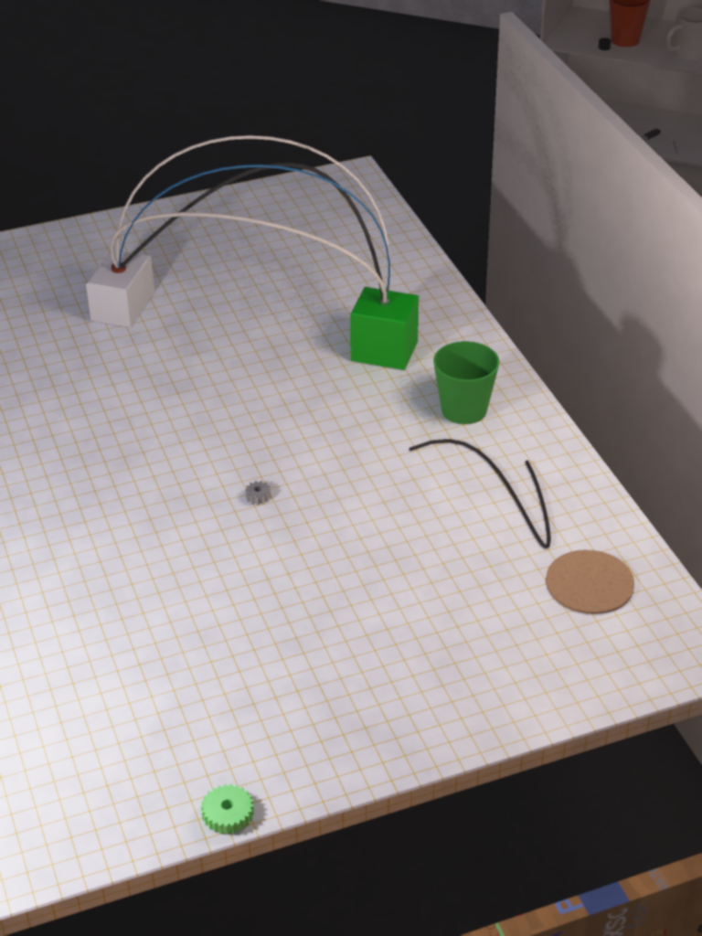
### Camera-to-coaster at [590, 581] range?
193 centimetres

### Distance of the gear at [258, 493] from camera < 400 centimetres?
yes

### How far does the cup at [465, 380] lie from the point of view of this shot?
210 centimetres

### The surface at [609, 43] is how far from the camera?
347 centimetres

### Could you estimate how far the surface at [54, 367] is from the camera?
226 centimetres

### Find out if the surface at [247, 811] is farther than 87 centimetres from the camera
yes

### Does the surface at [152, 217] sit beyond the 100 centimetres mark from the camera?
yes

